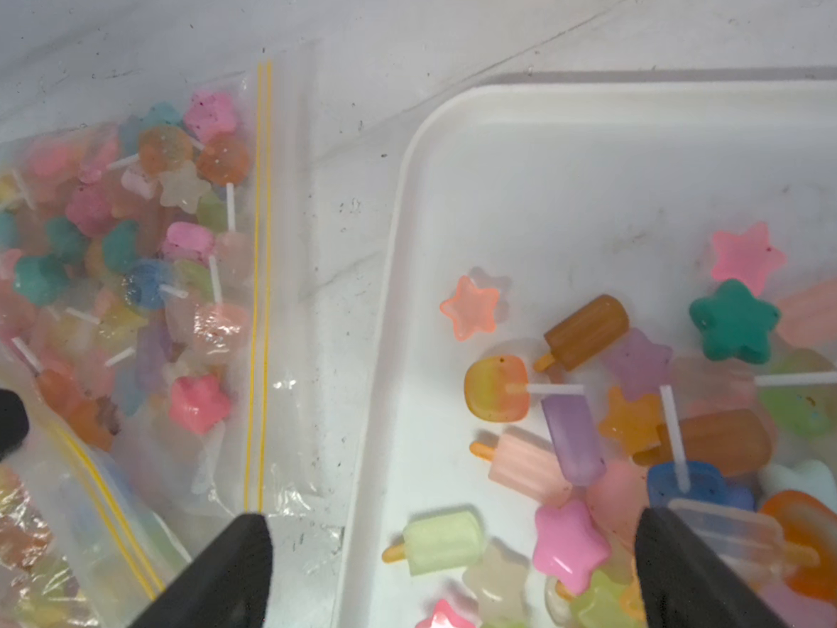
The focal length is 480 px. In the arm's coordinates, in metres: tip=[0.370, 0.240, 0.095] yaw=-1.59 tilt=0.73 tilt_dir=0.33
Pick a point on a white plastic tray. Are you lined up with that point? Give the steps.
White plastic tray: at (571, 190)
Spot straight below the gripper: (511, 469)
Offset right in the image ~ 0.025 m
Offset up in the image ~ 0.091 m
Image right, in the arm's axes = (cos(yaw), sin(yaw)) = (cos(-1.59), sin(-1.59)) = (-0.019, -1.000)
Image up, in the arm's axes = (-sin(yaw), cos(yaw)) = (1.000, -0.019)
Move = offset right * image right + offset up * image up = 0.025 * (-0.019, -1.000) + 0.091 * (1.000, -0.019) = (0.091, -0.027) m
Target = tip + move = (0.370, 0.240) + (0.091, -0.027) = (0.461, 0.213) m
Distance to move = sqrt(0.091**2 + (-0.027)**2) = 0.095 m
Lined up (within 0.02 m)? 0.095 >= 0.02, so no
